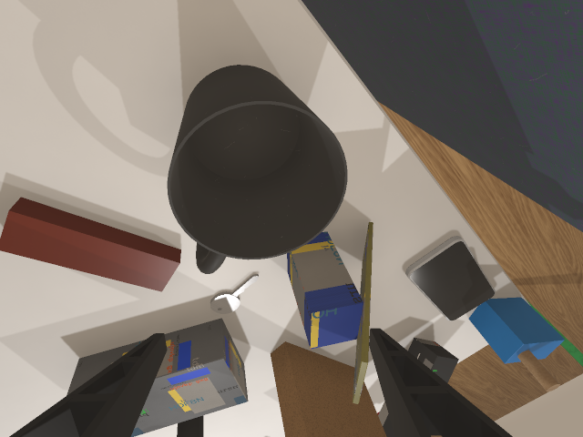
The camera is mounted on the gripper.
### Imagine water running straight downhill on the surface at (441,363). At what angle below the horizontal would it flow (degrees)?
~22 degrees.

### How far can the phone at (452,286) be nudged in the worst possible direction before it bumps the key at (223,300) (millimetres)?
~160 mm.

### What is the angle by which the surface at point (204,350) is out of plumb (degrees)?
~0 degrees.

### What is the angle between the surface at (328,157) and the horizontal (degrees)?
~89 degrees.

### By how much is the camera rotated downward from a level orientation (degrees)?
~52 degrees.

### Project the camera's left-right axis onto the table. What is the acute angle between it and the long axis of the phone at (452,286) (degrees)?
~51 degrees.

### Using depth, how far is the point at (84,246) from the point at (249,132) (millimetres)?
~140 mm.

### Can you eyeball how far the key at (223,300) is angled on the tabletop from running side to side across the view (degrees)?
~42 degrees.

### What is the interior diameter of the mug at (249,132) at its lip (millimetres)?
~79 mm.

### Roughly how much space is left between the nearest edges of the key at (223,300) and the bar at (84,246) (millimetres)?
~51 mm.

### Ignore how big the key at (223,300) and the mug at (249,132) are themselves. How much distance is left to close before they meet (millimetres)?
~85 mm.

